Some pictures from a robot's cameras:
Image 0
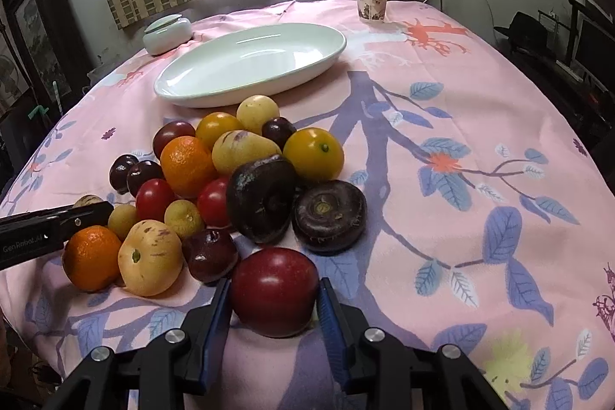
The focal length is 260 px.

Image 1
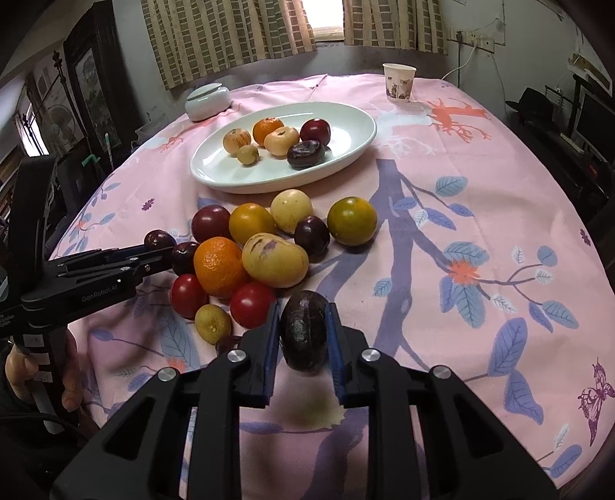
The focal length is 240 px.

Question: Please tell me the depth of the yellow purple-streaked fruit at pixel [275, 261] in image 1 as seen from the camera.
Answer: The camera is 5.6 inches from the yellow purple-streaked fruit at pixel [275, 261] in image 1.

